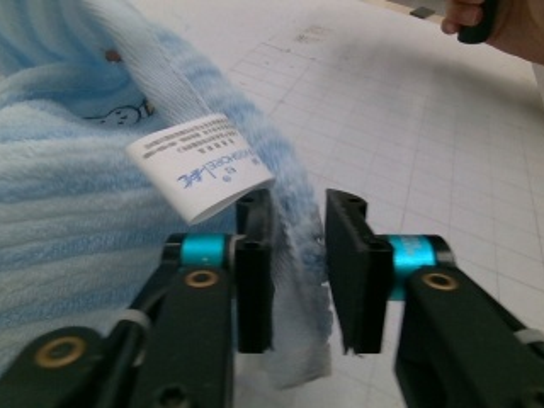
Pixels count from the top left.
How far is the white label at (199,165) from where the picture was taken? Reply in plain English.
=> About 3.9 inches from the camera.
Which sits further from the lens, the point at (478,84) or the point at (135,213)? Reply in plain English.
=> The point at (478,84), by depth.
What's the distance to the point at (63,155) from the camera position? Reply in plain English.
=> I'd estimate 3.7 inches.
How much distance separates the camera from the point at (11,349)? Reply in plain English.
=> Roughly 3.5 inches.
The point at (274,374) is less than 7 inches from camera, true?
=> yes
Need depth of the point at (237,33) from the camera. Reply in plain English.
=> 12.7 inches, roughly.
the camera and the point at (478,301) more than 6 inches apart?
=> no
